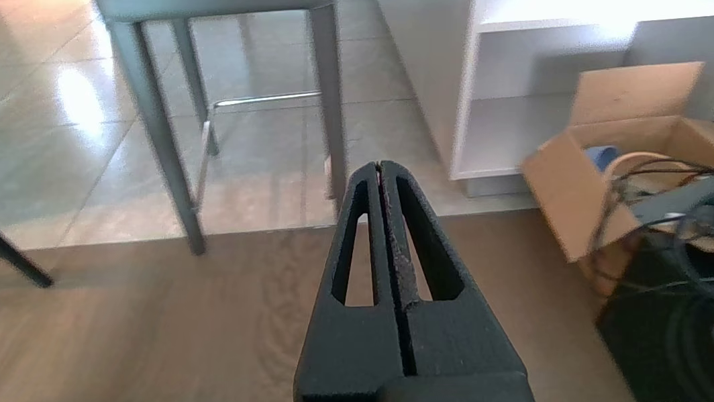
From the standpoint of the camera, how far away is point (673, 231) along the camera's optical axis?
0.675 meters

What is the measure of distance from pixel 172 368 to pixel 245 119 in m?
0.875

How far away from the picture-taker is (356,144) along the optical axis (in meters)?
1.305

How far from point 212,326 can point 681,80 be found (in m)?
1.059

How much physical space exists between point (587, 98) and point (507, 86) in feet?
1.190

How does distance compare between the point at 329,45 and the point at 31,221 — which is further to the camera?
the point at 31,221

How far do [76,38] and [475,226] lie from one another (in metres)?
2.172

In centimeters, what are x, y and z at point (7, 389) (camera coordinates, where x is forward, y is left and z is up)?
(77.5, 63.7, -34.4)

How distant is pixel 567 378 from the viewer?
76.0cm

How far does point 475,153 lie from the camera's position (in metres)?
1.038

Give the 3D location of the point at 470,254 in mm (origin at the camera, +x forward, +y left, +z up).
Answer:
(967, -248, -118)

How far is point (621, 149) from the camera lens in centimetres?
97.7

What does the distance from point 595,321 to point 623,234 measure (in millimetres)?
218

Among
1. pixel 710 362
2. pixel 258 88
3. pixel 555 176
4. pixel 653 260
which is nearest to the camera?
pixel 710 362

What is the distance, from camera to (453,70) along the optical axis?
0.907 m

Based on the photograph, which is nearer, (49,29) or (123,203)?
(123,203)

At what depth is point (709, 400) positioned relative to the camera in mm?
549

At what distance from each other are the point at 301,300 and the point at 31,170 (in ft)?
3.258

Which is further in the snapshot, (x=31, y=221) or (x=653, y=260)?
(x=31, y=221)

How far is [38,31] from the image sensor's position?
2197mm

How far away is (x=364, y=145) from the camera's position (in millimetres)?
1304

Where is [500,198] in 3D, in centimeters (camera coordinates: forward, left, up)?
(110.1, -36.0, 0.5)

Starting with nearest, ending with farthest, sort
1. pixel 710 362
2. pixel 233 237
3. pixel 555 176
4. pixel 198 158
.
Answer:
1. pixel 710 362
2. pixel 555 176
3. pixel 233 237
4. pixel 198 158
